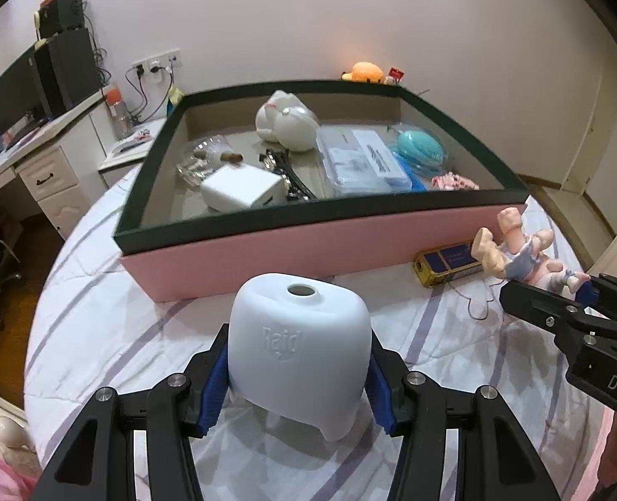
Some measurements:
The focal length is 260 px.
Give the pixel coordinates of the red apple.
No red apple in view
